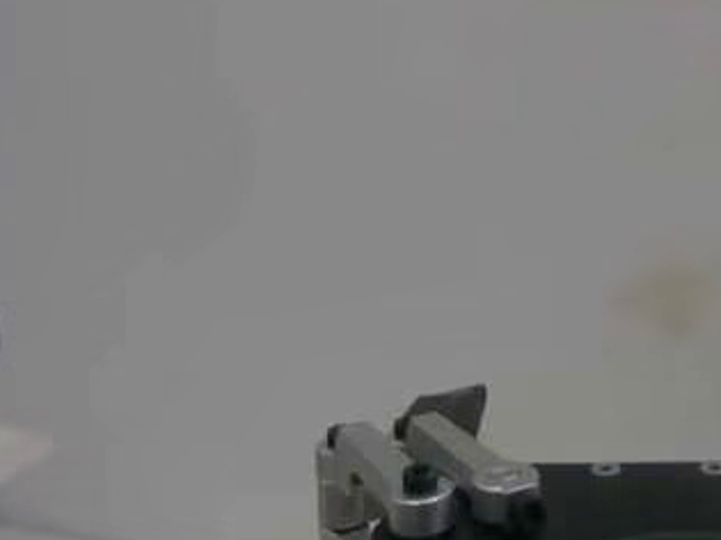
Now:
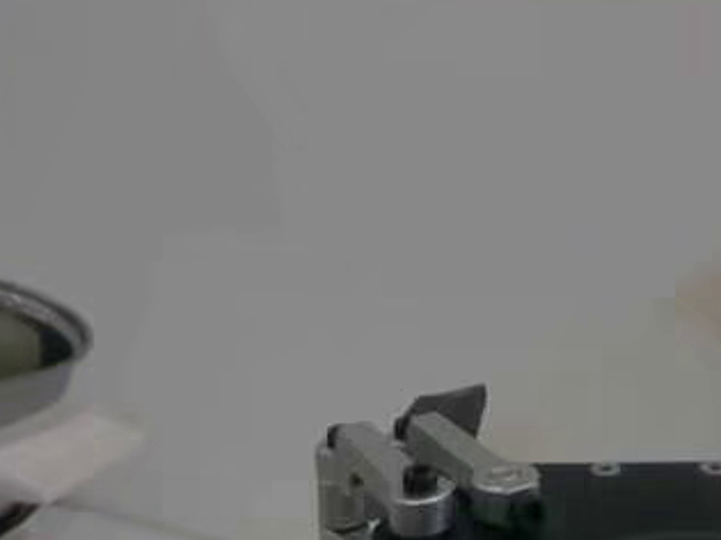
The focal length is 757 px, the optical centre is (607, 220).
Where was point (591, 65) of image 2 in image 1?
[533, 61]
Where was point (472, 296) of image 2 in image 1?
[415, 295]
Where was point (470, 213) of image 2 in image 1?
[411, 212]
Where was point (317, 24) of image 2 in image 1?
[252, 20]
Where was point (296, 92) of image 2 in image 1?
[231, 90]
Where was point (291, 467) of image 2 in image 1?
[230, 473]
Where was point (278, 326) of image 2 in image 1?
[214, 329]
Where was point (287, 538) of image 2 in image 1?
out of view
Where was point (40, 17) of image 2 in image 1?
out of view
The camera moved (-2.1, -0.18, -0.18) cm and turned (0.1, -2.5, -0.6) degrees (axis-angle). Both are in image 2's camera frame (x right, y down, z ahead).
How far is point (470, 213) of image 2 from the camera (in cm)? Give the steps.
Match in image 1: (411, 212)
Lens distortion: small
Without the rotation = (411, 212) rotated by (-0.1, 2.5, 0.6) degrees = (446, 212)
Parallax in x = 446 − 470 = -24 px
Pixels from centre = 446 − 607 = -161 px
Depth = (focal length × move right − pixels from centre × move ahead) ÷ parallax = (757 × (-2.1) − (-161) × (-0.18)) ÷ (-24) = (-1589.7 − 28.98) ÷ (-24) = -1618.68 ÷ (-24) = 67.4 cm
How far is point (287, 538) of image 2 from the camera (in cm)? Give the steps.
Match in image 1: out of view, so can't triangulate
Estimated depth ≈ 64.3 cm
